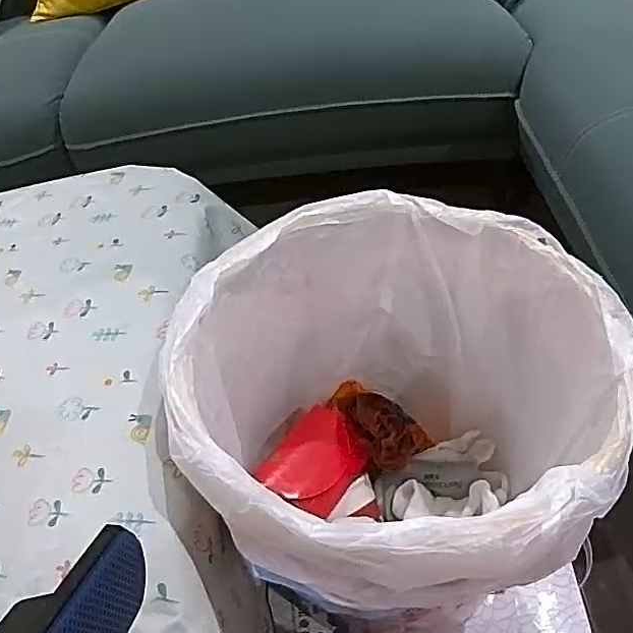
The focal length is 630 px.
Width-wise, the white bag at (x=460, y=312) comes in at 0.236 m.
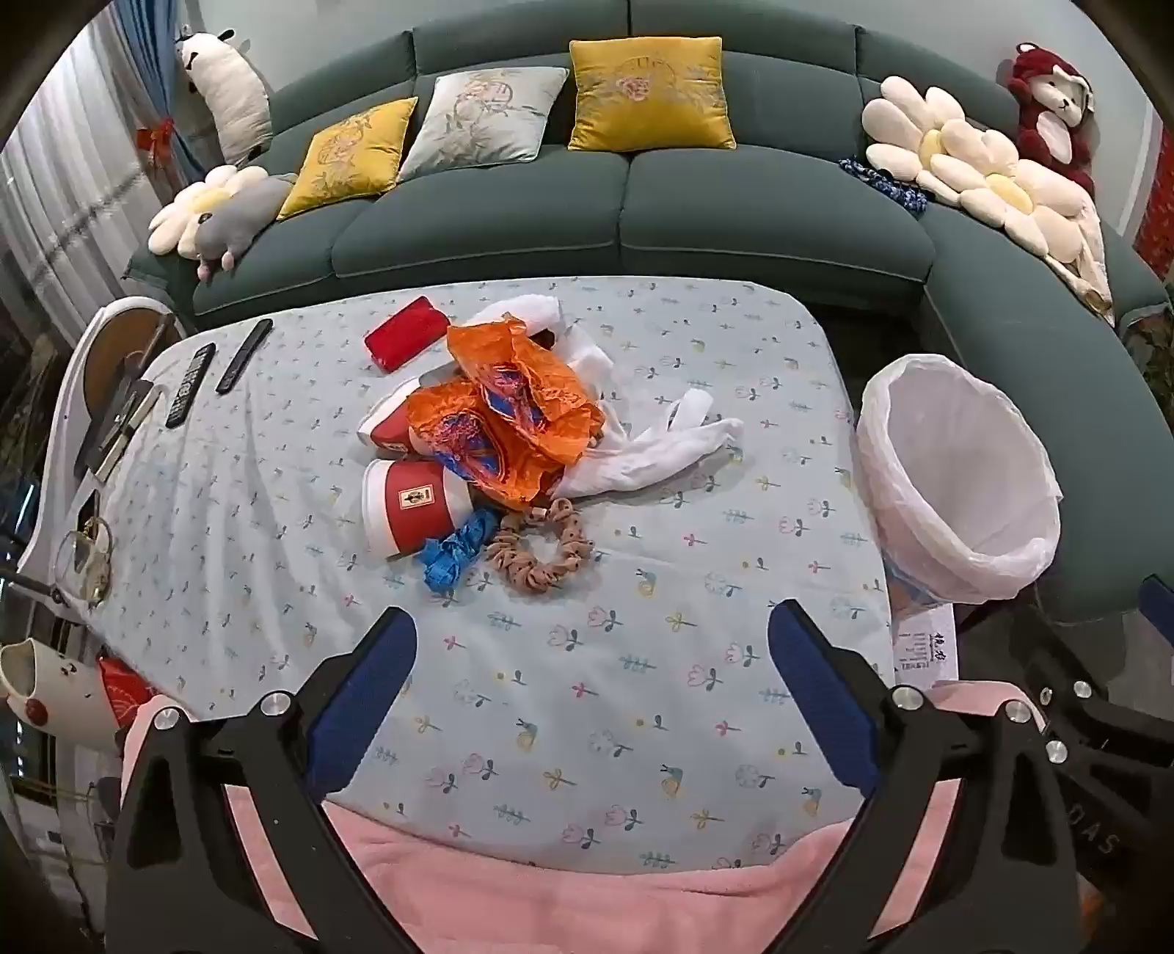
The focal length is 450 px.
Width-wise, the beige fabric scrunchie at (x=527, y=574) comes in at 0.068 m.
